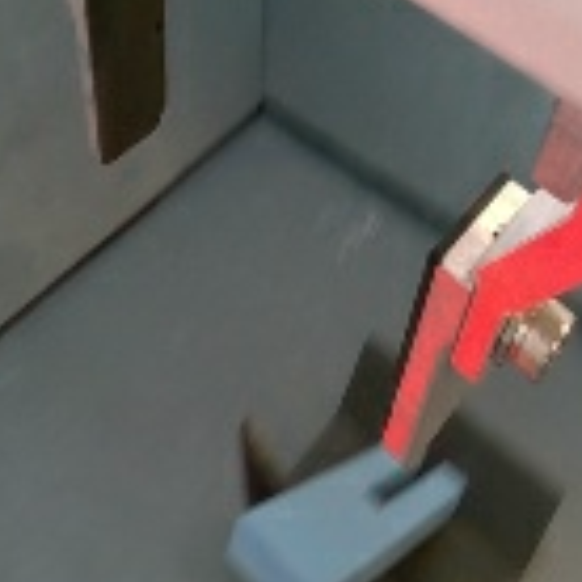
How much farther into the scene does the surface at column 297, row 250 lie than the surface at column 444, row 444? Report lengths in m. Number only. 0.121
What's the distance from my viewpoint to the surface at column 369, row 255? Report lengths in m. Number only. 0.480
Which of these is closer to the viewer: the surface at column 297, row 35 or the surface at column 546, row 394? surface at column 546, row 394
Which is further into the scene, the surface at column 175, row 175 or the surface at column 94, row 369? surface at column 175, row 175
